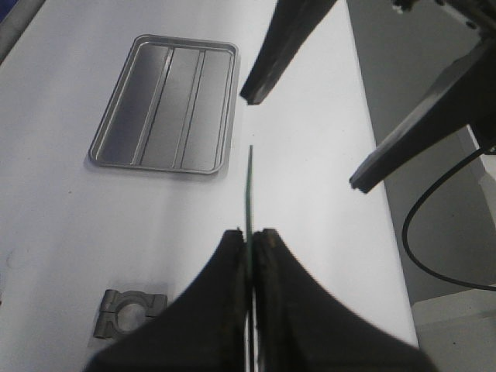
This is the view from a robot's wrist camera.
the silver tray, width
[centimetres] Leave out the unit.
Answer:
15
